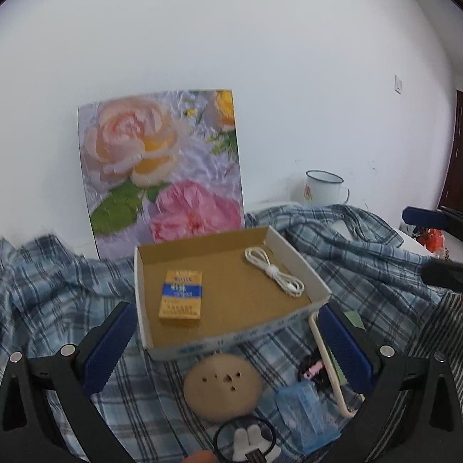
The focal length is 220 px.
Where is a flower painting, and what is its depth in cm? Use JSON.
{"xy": [163, 168], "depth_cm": 36.4}
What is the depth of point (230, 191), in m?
0.424
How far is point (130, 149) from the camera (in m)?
0.332
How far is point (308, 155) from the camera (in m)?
0.600
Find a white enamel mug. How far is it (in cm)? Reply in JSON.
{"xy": [323, 189], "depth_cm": 51.1}
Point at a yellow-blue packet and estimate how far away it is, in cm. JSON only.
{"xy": [181, 295], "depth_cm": 28.1}
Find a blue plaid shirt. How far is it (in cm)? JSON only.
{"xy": [49, 284], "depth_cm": 25.7}
